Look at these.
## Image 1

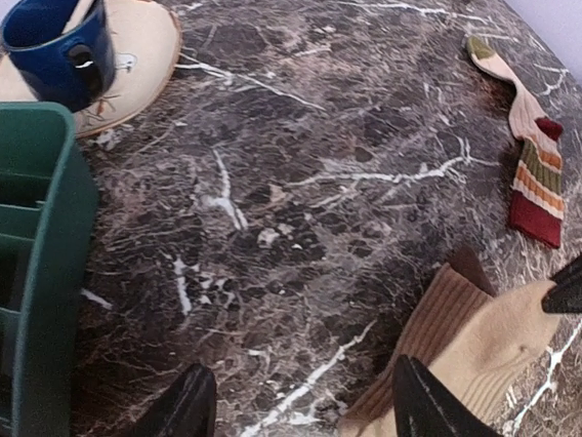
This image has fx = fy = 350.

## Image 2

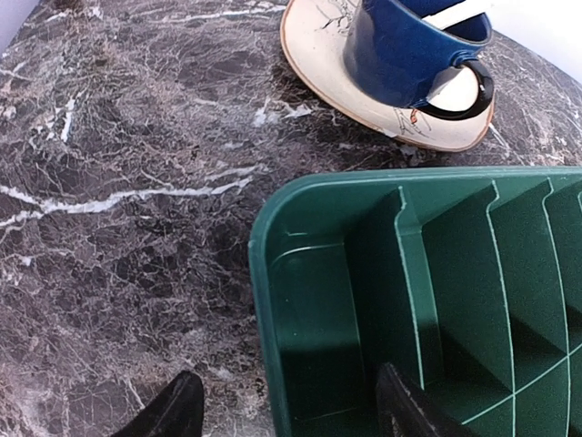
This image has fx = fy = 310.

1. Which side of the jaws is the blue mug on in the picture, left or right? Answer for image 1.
Left
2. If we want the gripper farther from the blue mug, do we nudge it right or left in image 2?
Left
